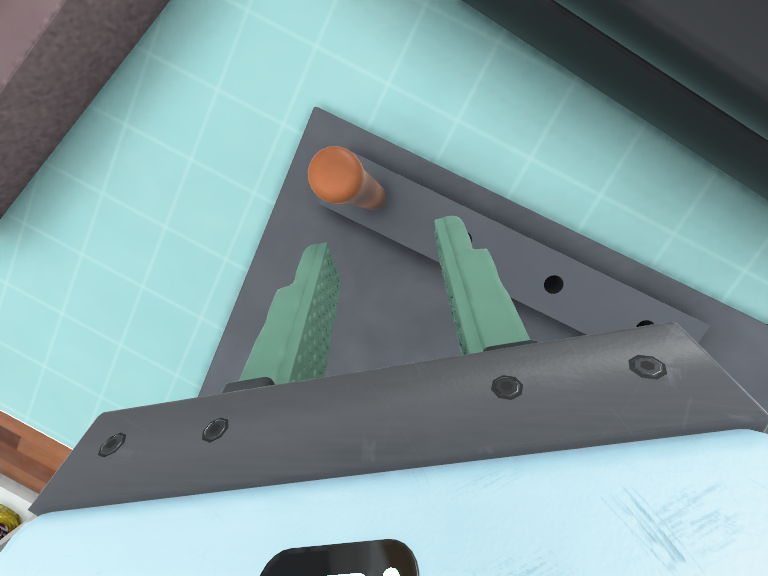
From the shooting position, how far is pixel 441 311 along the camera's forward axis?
0.244 m

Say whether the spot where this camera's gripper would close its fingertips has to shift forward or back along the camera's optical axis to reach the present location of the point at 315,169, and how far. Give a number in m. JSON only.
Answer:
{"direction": "back", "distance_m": 0.029}

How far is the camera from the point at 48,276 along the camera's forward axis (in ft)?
0.909

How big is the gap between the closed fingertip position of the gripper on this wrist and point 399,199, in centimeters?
7.8

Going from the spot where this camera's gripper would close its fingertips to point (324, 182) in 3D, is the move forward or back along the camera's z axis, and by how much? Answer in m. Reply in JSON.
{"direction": "back", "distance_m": 0.028}

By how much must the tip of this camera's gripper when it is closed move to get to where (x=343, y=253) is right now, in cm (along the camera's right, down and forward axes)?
(-2.7, -0.8, 9.3)

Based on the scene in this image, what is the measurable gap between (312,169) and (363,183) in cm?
1.8

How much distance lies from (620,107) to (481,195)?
95mm

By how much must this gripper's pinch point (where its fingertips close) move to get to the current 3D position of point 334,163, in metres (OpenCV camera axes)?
(-0.017, -0.026, -0.030)

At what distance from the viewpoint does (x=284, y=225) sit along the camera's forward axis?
0.246 metres

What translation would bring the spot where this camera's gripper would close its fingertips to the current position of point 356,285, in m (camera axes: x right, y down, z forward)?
(-0.019, 0.013, 0.095)

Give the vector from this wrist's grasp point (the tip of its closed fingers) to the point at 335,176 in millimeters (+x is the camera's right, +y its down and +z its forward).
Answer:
(-17, -22, -29)

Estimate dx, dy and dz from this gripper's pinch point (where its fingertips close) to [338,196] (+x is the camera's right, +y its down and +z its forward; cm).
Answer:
(-1.6, -1.6, -2.8)

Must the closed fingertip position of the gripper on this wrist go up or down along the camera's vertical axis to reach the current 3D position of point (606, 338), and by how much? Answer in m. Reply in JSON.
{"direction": "down", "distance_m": 0.023}

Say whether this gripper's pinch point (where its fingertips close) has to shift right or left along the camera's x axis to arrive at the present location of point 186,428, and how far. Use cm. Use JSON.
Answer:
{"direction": "left", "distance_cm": 3.6}

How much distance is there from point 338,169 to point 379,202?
0.082 metres

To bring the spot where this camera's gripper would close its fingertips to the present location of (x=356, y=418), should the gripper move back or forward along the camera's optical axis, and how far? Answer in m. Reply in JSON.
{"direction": "back", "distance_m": 0.092}

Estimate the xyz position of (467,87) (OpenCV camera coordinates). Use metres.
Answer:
(0.051, -0.123, 0.225)

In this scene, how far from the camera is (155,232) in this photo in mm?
262

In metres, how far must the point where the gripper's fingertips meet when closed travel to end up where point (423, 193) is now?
0.080
